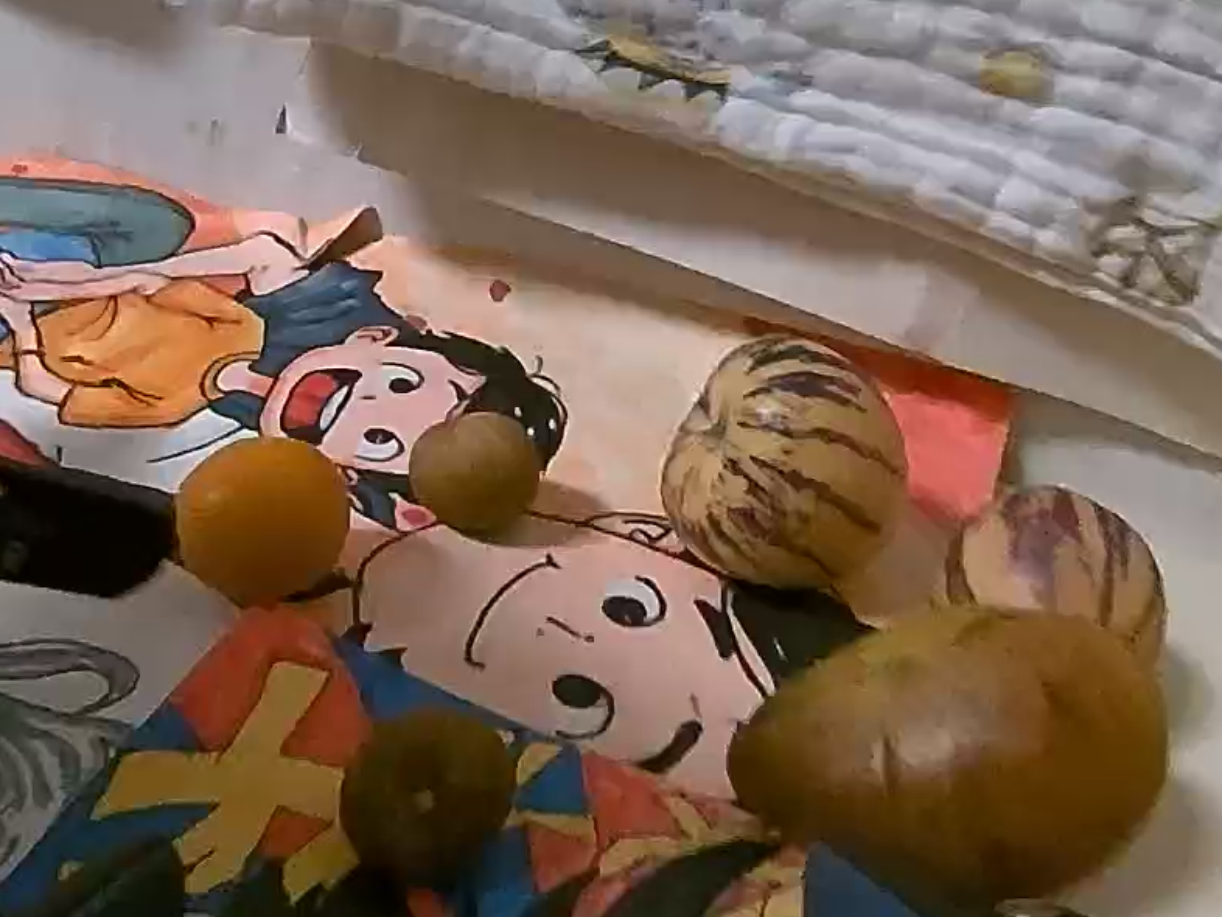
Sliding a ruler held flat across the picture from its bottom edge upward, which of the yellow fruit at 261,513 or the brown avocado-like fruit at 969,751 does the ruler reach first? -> The brown avocado-like fruit
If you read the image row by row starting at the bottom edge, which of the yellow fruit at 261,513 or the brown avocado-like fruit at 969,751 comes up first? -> The brown avocado-like fruit
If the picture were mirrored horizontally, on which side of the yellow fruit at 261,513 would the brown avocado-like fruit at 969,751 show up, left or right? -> Left
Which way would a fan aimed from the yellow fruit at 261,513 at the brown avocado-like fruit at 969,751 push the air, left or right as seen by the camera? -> Right
